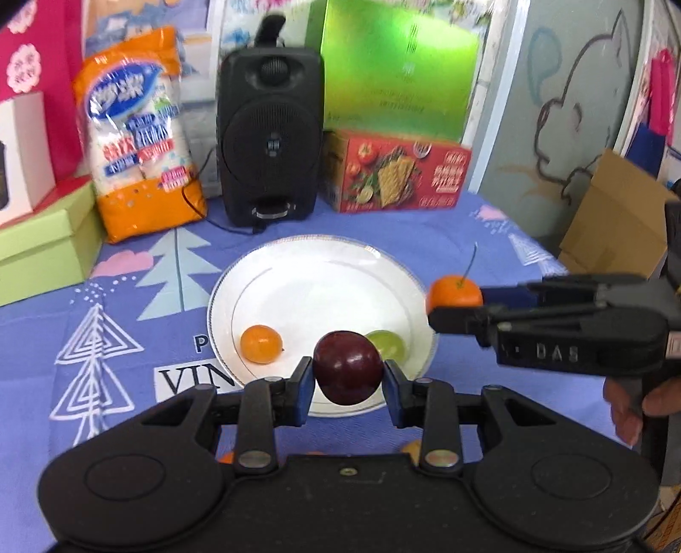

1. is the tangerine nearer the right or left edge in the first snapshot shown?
Right
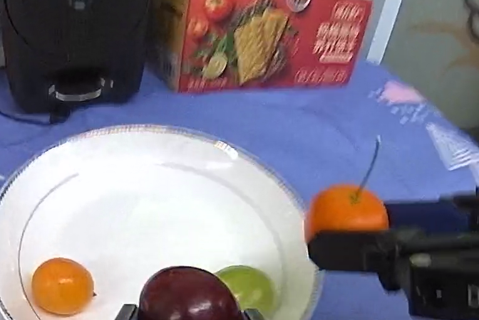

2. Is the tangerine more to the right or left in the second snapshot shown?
Right
